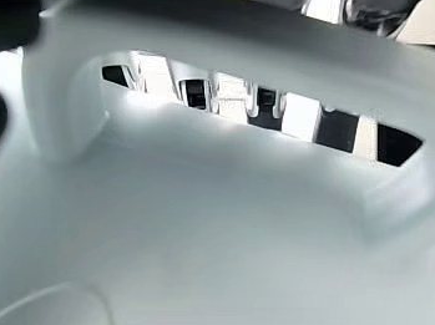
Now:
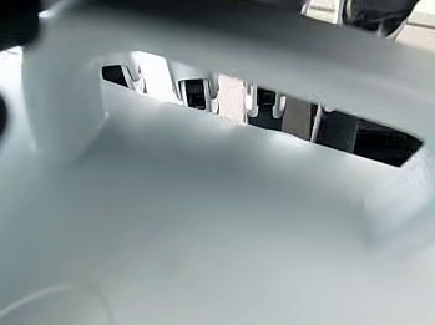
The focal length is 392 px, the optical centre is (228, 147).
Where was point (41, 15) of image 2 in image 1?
on the gripper
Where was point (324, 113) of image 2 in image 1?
on the gripper
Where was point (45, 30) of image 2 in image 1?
on the gripper
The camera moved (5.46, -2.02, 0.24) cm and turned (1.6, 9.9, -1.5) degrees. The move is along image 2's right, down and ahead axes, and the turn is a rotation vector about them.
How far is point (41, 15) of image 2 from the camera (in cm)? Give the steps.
In image 1: it moves with the camera, so can't triangulate
Estimated depth ≈ 6.0 cm
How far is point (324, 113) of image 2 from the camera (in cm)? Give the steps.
In image 1: it moves with the camera, so can't triangulate
Estimated depth ≈ 12.4 cm
